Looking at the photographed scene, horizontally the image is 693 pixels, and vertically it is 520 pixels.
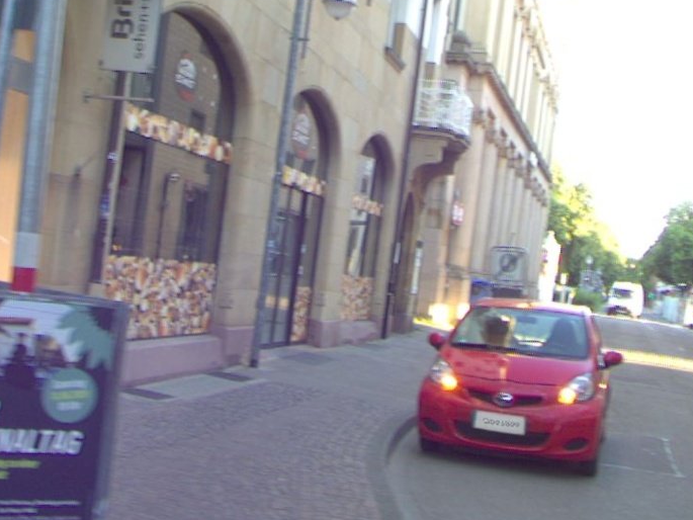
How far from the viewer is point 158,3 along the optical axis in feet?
26.3

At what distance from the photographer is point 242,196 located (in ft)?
39.0

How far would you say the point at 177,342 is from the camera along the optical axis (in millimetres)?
10815

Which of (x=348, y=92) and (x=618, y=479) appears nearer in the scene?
(x=618, y=479)

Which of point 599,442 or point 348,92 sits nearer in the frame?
point 599,442

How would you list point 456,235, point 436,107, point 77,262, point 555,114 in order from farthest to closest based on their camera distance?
1. point 555,114
2. point 456,235
3. point 436,107
4. point 77,262

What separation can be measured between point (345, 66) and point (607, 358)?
24.3ft

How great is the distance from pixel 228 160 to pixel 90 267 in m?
3.59

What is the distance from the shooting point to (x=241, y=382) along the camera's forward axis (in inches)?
433

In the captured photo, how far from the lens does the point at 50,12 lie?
291 centimetres

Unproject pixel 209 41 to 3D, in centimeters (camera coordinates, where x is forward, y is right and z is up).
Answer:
(1136, -158, 240)

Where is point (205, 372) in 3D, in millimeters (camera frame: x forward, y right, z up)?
(11289, -1610, -1234)

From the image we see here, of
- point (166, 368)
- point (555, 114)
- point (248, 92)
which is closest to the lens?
point (166, 368)

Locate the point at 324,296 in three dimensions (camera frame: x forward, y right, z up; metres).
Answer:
(15.83, -0.37, -0.56)

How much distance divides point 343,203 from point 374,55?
2630 mm

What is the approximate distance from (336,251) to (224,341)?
15.2 ft

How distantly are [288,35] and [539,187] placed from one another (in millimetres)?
41065

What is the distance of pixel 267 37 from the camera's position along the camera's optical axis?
12.0 m

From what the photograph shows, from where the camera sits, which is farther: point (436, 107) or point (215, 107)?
point (436, 107)

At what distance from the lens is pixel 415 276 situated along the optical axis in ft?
74.4

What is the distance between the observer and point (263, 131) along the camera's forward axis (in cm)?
1226

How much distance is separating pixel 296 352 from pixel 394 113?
589cm

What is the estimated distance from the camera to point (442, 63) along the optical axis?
74.8 feet
